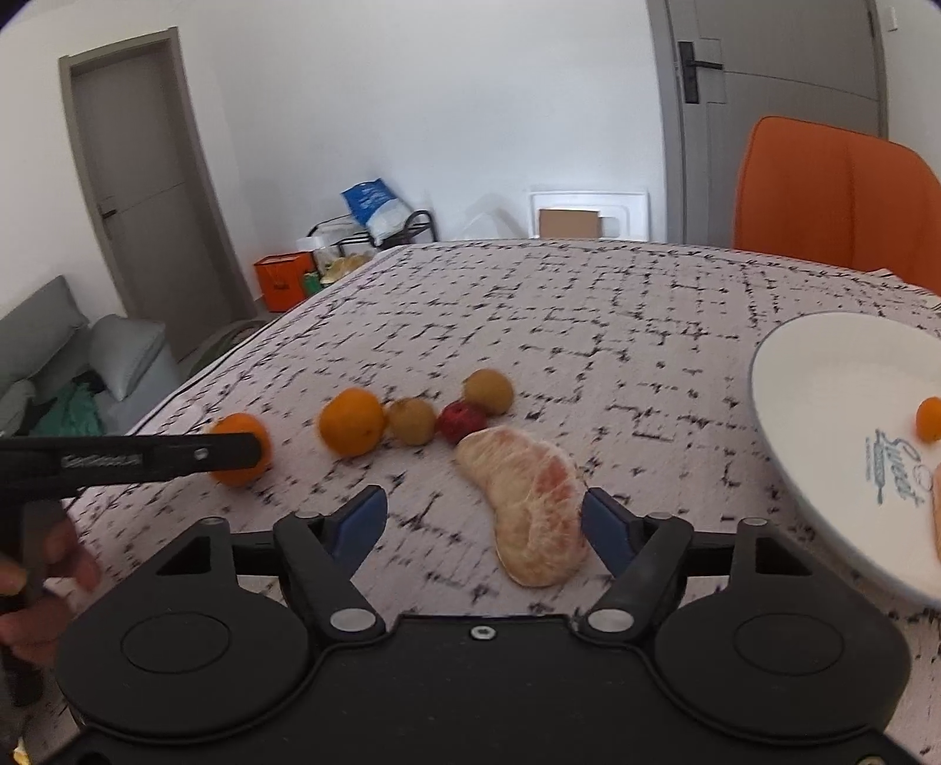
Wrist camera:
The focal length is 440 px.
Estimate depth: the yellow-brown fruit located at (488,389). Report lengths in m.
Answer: Close to 0.236 metres.
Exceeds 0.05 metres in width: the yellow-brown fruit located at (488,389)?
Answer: no
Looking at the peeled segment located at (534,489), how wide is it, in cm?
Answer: I'd say 3.7 centimetres.
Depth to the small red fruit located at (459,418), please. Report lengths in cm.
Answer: About 22.4 centimetres from the camera.
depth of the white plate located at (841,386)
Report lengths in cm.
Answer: It's 19.1 centimetres away.
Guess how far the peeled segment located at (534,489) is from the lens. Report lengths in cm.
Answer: Looks like 17.3 centimetres.
